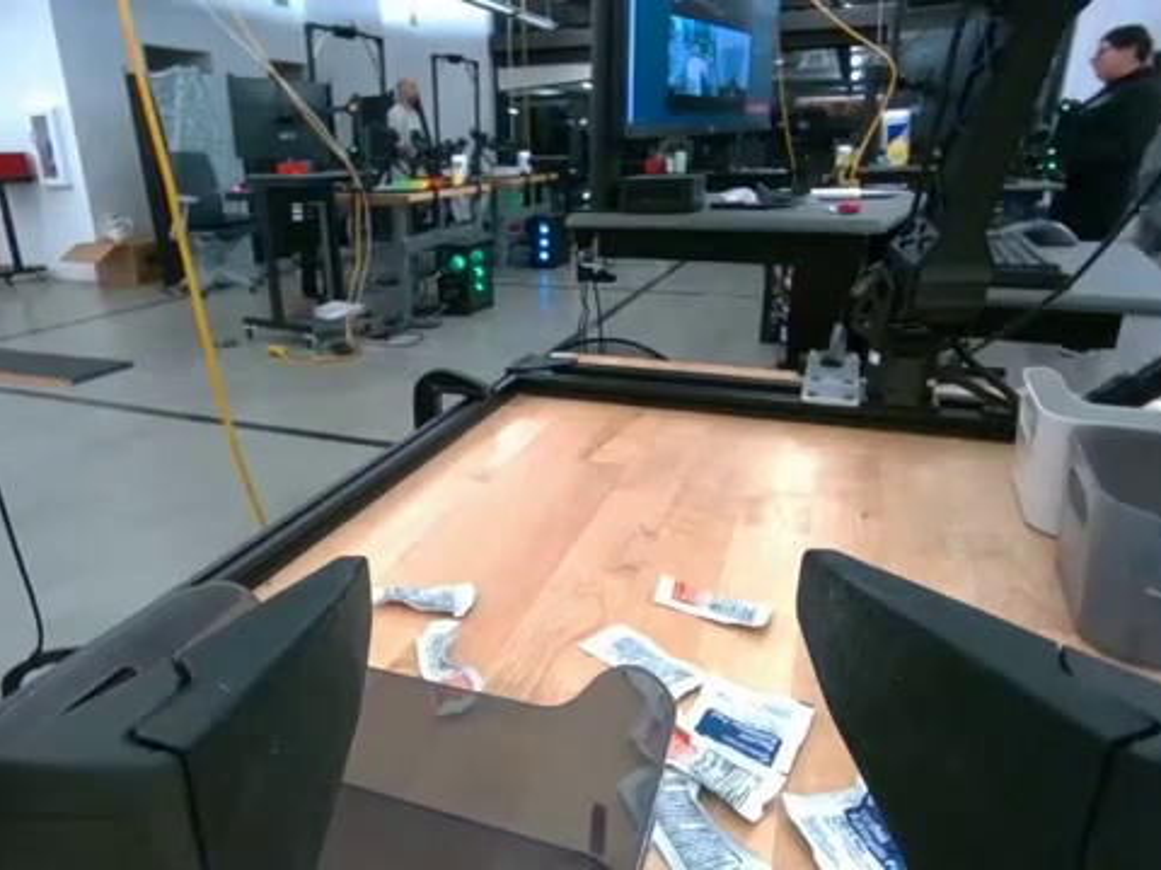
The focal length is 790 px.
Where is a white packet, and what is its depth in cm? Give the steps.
Location: (622, 648)
Edge pixels: (595, 633), (695, 688)
Apparent size = √((695 - 595)² + (688 - 633)²) = 114 px
Real size ≈ 5.9 cm
Depth = focal length × real size / apparent size = 790 × 5.9 / 114 = 40.9 cm
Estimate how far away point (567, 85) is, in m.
4.951
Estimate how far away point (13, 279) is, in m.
5.735
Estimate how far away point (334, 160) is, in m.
4.558
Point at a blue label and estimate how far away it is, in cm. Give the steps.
Location: (746, 738)
Edge pixels: (699, 717), (778, 753)
Apparent size = √((778 - 699)² + (753 - 717)²) = 87 px
Real size ≈ 3.5 cm
Depth = focal length × real size / apparent size = 790 × 3.5 / 87 = 31.8 cm
